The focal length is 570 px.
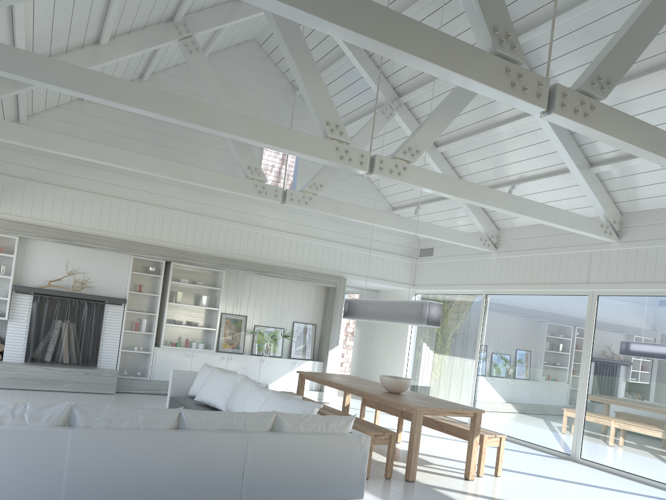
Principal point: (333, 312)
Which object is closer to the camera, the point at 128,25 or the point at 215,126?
the point at 215,126

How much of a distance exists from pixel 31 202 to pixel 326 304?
532cm

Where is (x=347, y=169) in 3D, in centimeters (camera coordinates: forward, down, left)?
(591, -148, -15)

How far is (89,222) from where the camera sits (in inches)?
352

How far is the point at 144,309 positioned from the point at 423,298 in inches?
213

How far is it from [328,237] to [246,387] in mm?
4926

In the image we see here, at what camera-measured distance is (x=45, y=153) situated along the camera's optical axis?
8629 millimetres

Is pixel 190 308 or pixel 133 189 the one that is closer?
pixel 133 189

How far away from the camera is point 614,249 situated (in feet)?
25.8

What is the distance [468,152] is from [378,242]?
3.05 meters

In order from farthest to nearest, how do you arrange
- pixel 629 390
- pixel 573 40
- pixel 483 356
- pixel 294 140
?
pixel 483 356 > pixel 629 390 > pixel 573 40 > pixel 294 140

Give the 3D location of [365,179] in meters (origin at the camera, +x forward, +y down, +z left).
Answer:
(11.25, -2.62, -0.64)

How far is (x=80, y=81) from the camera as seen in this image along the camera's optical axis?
4634 mm

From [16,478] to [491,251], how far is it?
26.8 ft

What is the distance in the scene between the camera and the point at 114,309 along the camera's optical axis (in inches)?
363

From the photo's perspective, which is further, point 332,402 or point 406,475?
point 332,402

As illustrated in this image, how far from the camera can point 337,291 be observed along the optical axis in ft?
35.9

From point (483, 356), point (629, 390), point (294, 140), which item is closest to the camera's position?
point (294, 140)

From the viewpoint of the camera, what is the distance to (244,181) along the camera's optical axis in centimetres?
771

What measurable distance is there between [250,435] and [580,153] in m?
5.75

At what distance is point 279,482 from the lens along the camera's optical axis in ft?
14.5

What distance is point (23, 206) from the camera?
8.52m

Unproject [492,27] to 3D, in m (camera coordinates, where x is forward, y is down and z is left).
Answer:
(3.63, -1.80, -1.01)
